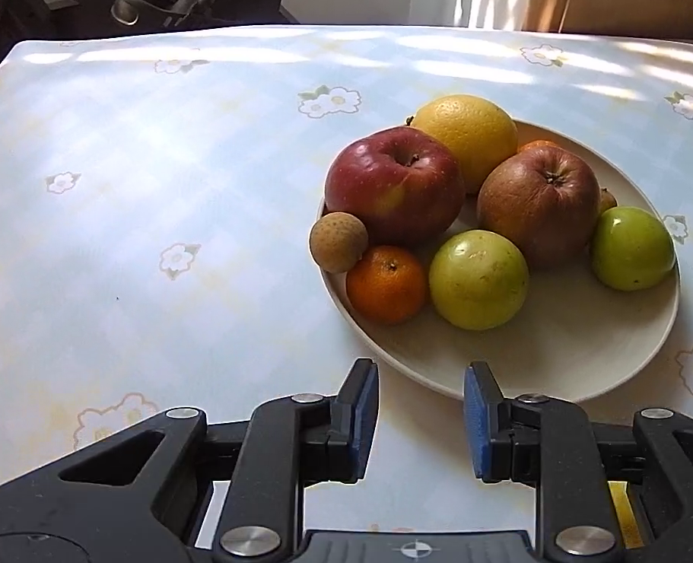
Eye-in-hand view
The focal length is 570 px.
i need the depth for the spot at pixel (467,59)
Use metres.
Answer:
0.436
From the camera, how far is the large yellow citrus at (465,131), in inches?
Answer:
11.6
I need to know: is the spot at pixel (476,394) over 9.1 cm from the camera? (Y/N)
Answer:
Y
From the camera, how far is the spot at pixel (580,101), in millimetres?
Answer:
405
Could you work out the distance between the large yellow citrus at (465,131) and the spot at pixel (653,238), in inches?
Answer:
4.5
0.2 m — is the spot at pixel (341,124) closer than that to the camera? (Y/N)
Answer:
N
